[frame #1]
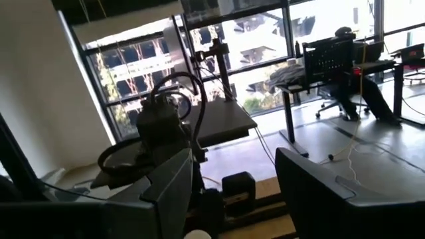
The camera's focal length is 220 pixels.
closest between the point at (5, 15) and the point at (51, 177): the point at (51, 177)
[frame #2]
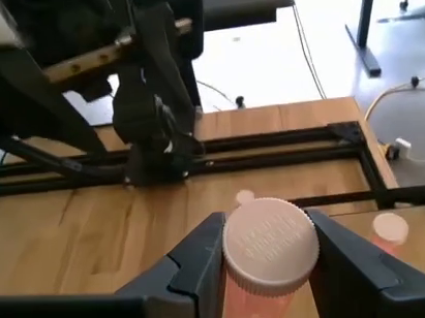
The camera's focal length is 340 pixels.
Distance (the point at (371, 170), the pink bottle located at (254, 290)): 53 centimeters
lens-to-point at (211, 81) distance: 238 centimeters
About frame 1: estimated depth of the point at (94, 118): 325 centimeters
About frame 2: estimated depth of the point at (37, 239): 58 centimeters
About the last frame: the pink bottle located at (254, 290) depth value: 8 centimeters
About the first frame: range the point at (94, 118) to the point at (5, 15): 161 centimeters
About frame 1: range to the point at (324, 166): 210 centimeters
